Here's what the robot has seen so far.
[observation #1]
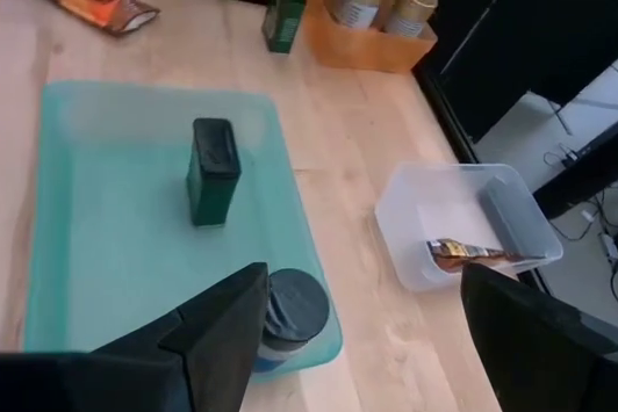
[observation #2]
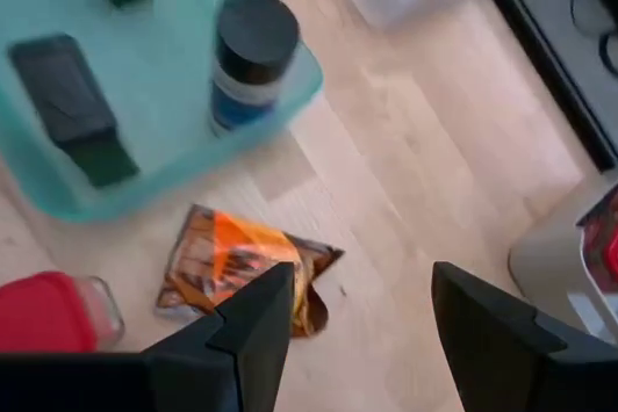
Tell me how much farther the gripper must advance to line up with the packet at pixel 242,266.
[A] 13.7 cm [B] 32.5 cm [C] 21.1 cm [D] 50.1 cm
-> [A] 13.7 cm
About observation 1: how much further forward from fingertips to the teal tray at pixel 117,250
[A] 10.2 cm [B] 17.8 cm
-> [B] 17.8 cm
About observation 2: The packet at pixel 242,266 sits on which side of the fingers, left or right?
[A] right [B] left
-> [B] left
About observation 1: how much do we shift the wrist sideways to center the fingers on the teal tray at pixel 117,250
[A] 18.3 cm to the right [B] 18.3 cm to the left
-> [B] 18.3 cm to the left
